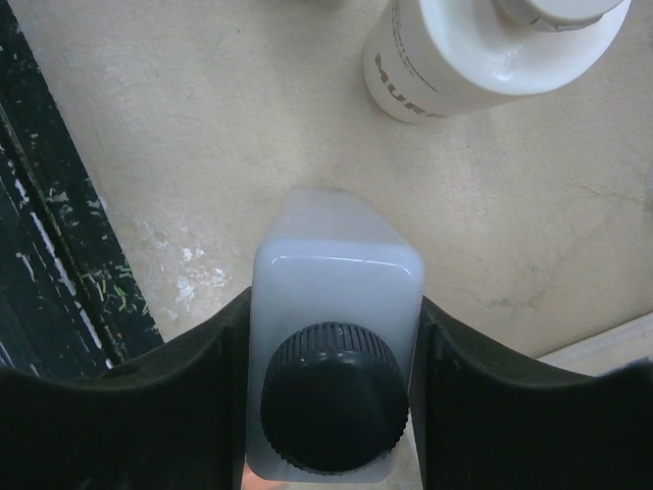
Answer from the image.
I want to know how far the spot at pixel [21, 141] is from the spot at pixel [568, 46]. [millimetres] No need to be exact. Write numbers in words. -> Two hundred ninety-one millimetres
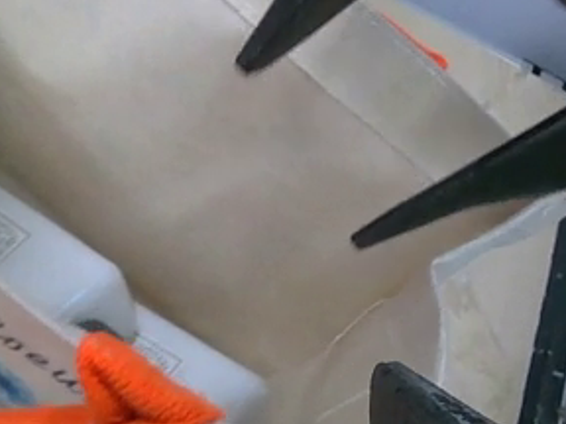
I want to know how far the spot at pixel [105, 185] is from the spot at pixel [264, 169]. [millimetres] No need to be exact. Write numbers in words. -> Ninety-four millimetres
